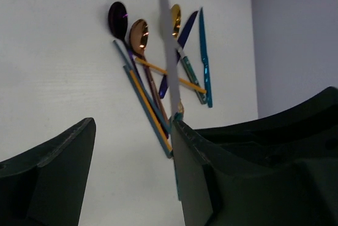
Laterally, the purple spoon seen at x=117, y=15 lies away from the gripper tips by 31 millimeters to the left.
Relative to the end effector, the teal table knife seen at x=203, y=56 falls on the right.
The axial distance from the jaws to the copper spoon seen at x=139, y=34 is 220 millimeters.
